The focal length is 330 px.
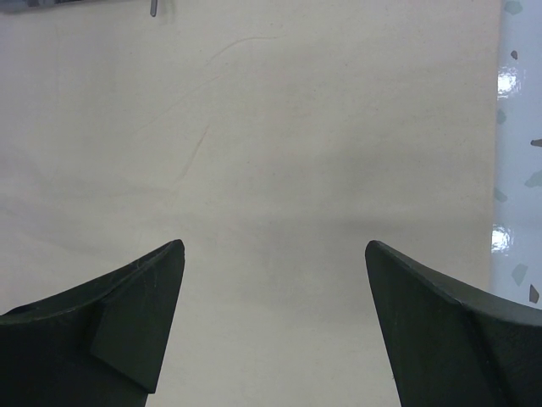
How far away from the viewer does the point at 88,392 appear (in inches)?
2.97

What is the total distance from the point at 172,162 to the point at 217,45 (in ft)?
0.316

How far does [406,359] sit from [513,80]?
0.585ft

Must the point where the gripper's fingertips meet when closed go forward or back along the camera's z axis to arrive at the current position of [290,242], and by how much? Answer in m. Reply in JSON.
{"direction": "forward", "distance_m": 0.104}

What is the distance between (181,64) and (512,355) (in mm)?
265

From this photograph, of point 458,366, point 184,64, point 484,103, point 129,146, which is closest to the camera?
point 458,366

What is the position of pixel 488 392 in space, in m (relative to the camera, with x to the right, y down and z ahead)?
(0.043, 0.037, 0.067)

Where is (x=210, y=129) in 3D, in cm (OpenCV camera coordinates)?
(-5.2, -6.1, 25.6)

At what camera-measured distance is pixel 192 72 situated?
0.252 metres

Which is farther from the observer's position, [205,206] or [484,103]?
[205,206]

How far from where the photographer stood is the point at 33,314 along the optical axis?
0.067m

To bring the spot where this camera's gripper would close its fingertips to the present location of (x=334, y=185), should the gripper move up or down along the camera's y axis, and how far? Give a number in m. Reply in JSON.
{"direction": "up", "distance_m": 0.034}

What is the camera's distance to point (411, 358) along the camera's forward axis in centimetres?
10.0

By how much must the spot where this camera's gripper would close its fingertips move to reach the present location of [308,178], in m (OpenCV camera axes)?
(0.024, -0.040, 0.090)

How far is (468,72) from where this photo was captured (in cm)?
19.7

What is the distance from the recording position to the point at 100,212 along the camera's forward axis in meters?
0.305

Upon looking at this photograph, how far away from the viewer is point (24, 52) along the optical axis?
0.298 meters

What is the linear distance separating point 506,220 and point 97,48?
1.086 ft

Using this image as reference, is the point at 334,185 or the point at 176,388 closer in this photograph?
the point at 334,185

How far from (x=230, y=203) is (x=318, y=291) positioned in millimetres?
96

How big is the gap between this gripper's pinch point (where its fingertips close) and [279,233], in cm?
10.5

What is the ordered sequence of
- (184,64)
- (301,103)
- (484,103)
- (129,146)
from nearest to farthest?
(484,103)
(301,103)
(184,64)
(129,146)

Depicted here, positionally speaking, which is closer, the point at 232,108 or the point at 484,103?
the point at 484,103

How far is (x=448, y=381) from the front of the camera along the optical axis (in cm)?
7.8

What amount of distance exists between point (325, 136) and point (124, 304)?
176 mm

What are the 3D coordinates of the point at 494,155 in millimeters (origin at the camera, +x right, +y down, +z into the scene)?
(133, -32, 201)

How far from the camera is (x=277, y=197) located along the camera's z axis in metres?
0.250
